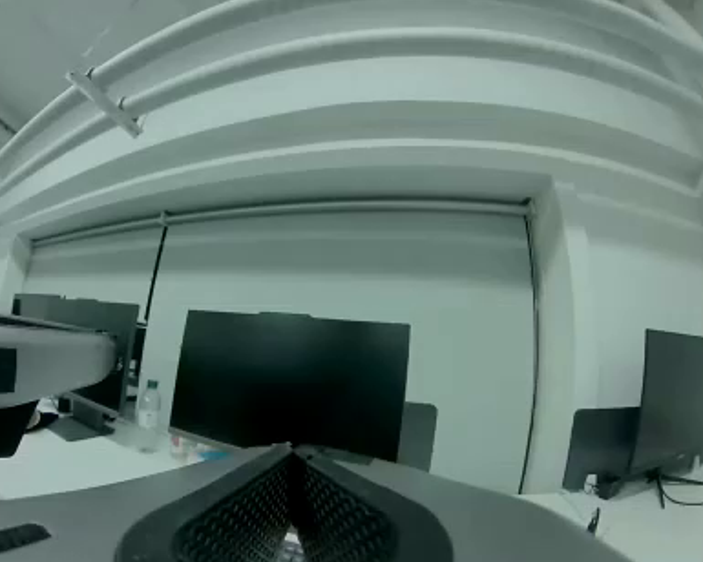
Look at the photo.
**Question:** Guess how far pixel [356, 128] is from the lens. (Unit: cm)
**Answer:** Depth: 98.2 cm.

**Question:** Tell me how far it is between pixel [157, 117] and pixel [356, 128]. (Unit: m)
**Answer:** Roughly 0.911 m.

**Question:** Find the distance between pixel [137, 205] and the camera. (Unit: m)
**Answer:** I'd say 1.063 m.

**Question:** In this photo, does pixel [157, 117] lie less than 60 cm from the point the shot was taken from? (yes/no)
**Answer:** no

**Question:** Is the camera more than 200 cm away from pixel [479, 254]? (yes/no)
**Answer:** no

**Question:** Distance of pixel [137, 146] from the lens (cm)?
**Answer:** Its depth is about 96.2 cm.

